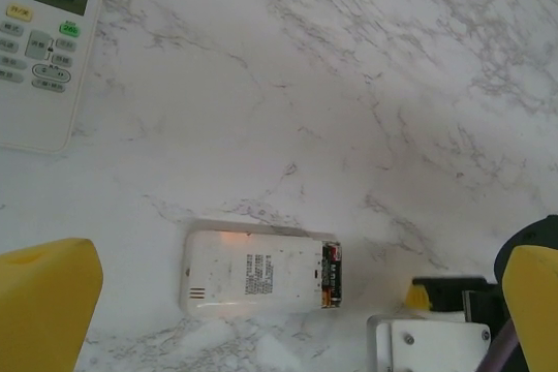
side-to-side offset of the remote control seen at column 254, row 274 from fingertips
33 mm to the left

If the end effector wanted to touch the batteries seen at column 331, row 274, how should it shift along each of its own axes?
21 mm to the right; 171 mm down; 150 mm forward

Range to the remote control seen at column 254, row 274?
approx. 270 mm

wrist view, how much up or down to line the jaws with the remote control seen at column 254, row 274?
140 mm down

